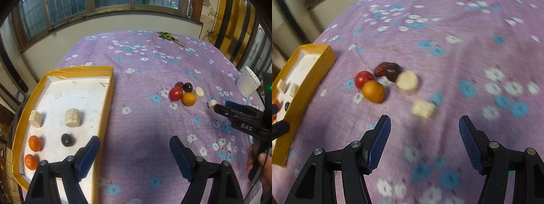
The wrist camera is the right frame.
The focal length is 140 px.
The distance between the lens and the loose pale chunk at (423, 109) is 14.2 centimetres.
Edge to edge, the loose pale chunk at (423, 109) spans 2.4 centimetres.
